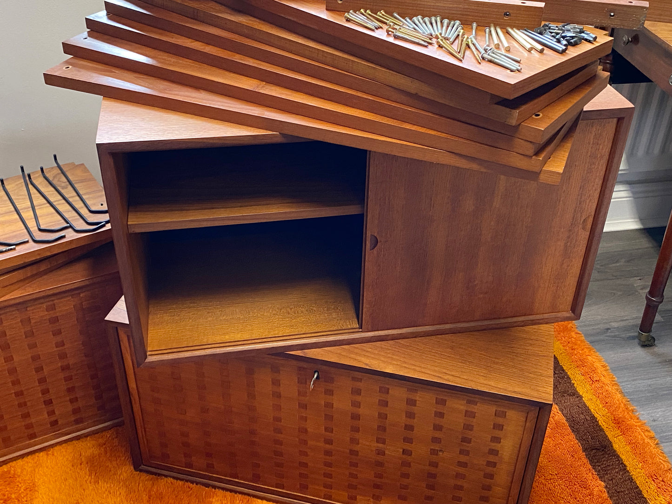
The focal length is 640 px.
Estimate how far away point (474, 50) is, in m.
0.750
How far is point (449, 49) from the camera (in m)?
0.742
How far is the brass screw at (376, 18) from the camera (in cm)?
81.1
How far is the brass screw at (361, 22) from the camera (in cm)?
79.2
